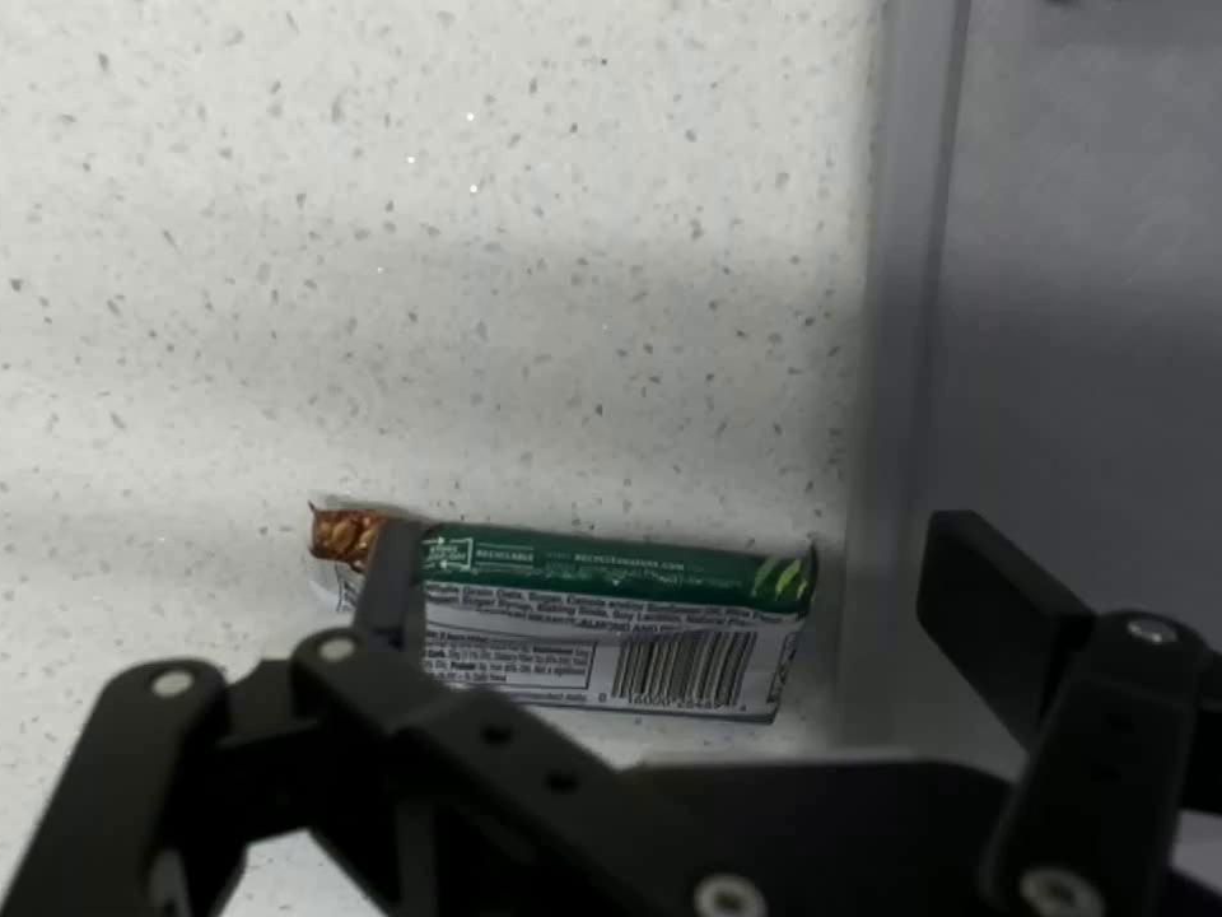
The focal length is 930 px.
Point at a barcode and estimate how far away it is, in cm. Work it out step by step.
Position in the image: (679, 666)
Endpoints: (616, 668), (745, 668)
Span in pixels = 745 − 616 = 129 px
Real span ≈ 3.2 cm
Distance = focal length × real span / span in pixels = 930 × 3.2 / 129 = 23.1 cm
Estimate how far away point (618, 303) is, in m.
0.211
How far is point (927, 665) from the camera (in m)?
0.250
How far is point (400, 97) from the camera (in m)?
0.192
